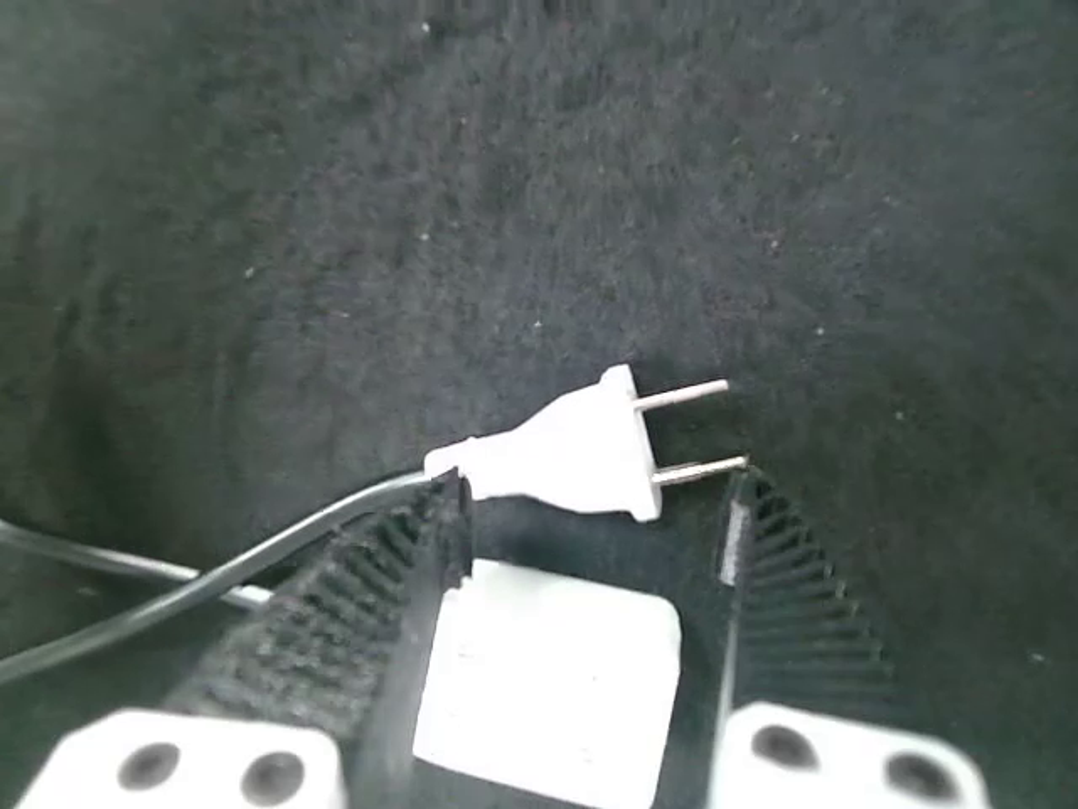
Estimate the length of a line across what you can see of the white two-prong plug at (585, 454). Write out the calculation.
Real size ≈ 2.2 cm
Edge pixels: (578, 514), (594, 385)
Size in pixels = √((594 − 578)² + (514 − 385)²) = 130 px
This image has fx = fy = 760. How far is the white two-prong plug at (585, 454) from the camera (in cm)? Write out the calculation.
Depth = focal length × real size / size in pixels = 760 × 2.2 / 130 = 12.9 cm
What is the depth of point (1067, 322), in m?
0.120
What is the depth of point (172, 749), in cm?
7.4
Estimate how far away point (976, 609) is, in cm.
12.7
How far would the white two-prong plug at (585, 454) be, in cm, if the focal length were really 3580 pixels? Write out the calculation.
Depth = focal length × real size / size in pixels = 3580 × 2.2 / 130 = 60.6 cm
